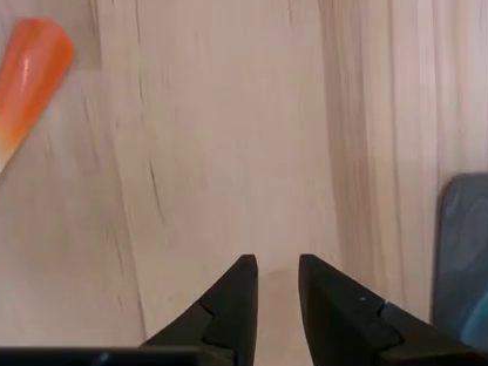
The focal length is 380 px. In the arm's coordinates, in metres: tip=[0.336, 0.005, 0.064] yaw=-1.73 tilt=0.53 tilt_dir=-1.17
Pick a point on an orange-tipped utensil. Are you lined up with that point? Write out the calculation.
Orange-tipped utensil: at (36, 60)
Going straight down, the gripper lands at: (197, 229)
Offset right in the picture ≈ -0.064 m
Offset up in the picture ≈ 0.068 m
Picture right, in the arm's axes = (cos(yaw), sin(yaw)) = (cos(-1.73), sin(-1.73)) = (-0.159, -0.987)
Picture up, in the arm's axes = (-sin(yaw), cos(yaw)) = (0.987, -0.159)
Move = offset right × picture right + offset up × picture up = -0.064 × (-0.159, -0.987) + 0.068 × (0.987, -0.159) = (0.077, 0.052) m
Goal = tip + move = (0.336, 0.005) + (0.077, 0.052) = (0.413, 0.057) m
Length of the move = √(0.077² + 0.052²) = 0.093 m
Lined up (within 0.02 m)? 0.093 ≥ 0.02, so no
